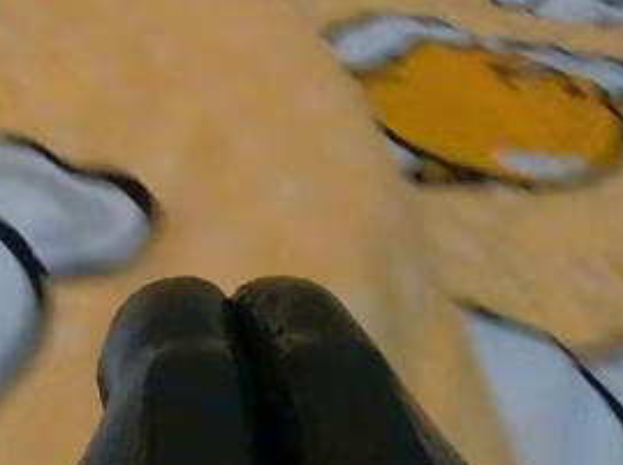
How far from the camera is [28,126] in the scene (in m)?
0.327

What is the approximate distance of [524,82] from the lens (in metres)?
0.491

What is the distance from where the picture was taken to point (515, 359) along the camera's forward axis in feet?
1.088

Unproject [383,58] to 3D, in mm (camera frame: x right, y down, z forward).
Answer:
(34, -85, 473)

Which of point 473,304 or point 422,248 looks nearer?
point 422,248

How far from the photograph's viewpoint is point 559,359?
1.109 ft

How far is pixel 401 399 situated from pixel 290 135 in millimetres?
232

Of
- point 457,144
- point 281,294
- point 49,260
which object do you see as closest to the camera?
point 281,294

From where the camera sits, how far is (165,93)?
329 mm

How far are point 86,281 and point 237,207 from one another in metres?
0.052

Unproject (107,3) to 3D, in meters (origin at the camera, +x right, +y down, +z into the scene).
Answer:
(-0.082, -0.093, 0.373)

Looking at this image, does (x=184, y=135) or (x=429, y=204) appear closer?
(x=184, y=135)

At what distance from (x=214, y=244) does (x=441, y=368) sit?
0.073m

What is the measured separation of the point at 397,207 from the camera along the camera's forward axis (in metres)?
0.290

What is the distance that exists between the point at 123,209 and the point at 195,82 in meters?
0.058

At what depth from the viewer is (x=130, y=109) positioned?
0.328 meters

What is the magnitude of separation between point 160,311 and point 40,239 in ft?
0.701

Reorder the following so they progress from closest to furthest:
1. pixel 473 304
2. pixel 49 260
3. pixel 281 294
pixel 281 294
pixel 49 260
pixel 473 304

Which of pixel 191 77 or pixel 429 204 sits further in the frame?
pixel 429 204

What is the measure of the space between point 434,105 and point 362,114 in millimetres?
140

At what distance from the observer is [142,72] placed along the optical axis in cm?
34.0

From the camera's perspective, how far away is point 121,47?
35.4 cm

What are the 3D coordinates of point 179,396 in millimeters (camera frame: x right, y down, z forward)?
(-10, 13, 71)
